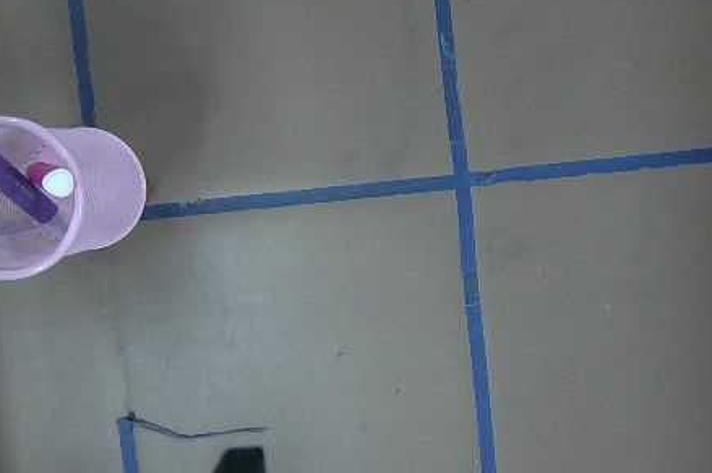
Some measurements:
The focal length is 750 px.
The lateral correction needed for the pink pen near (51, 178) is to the left.
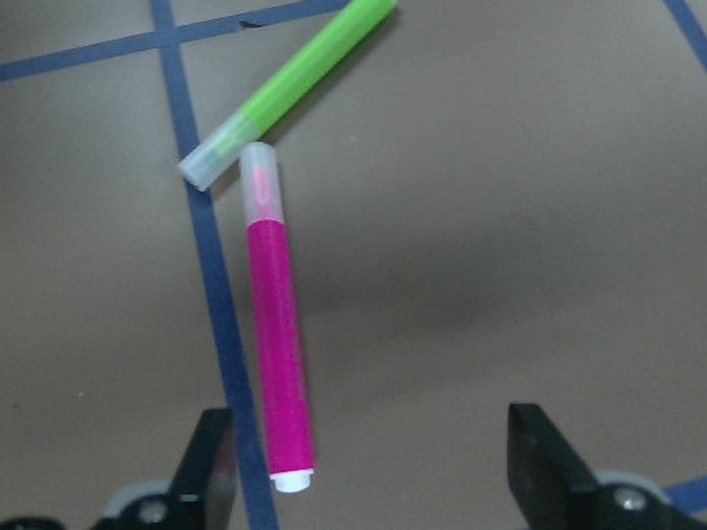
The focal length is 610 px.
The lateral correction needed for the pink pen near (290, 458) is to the left.
